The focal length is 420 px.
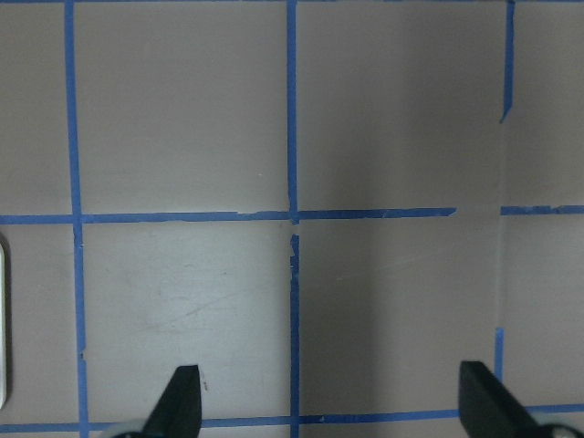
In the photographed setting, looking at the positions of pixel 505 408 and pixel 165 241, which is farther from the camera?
pixel 165 241

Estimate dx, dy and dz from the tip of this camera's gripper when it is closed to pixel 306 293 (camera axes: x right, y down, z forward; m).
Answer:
(0.001, 0.026, 0.324)

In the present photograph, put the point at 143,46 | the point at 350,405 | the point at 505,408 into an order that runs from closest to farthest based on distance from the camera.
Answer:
the point at 505,408
the point at 143,46
the point at 350,405

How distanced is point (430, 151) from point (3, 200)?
47.8 cm

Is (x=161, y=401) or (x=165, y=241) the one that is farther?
(x=165, y=241)

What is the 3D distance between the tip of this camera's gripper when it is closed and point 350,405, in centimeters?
37.4

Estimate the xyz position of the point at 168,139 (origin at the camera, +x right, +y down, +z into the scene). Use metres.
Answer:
(-0.139, -0.090, 0.467)

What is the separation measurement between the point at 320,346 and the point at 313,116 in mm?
262

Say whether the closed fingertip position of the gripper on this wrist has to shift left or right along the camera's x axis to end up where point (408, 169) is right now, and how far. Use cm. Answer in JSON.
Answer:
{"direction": "right", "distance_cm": 11.6}

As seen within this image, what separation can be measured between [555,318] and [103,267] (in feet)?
1.72

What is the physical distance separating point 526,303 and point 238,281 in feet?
1.10

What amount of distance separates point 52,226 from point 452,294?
18.03 inches

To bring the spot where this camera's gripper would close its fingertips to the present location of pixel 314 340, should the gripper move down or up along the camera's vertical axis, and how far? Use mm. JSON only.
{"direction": "down", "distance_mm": 81}

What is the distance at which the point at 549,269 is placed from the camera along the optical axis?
49.3cm

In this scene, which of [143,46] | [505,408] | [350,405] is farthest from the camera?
[350,405]

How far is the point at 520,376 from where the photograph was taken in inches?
19.70

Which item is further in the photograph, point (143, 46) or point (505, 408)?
point (143, 46)

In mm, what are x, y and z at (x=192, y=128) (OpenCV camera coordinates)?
(-113, -102, 467)

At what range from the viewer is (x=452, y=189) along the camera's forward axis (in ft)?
1.58

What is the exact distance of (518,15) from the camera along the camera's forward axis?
1.546 ft

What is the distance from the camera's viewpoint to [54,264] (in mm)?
471

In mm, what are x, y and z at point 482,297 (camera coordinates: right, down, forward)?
(218, 89, 492)

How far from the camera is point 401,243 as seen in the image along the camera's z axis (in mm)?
484

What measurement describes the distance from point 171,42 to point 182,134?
0.10 metres

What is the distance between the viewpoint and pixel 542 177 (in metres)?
0.48

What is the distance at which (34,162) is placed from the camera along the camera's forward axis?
0.46 metres

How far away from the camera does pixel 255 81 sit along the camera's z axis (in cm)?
46.6
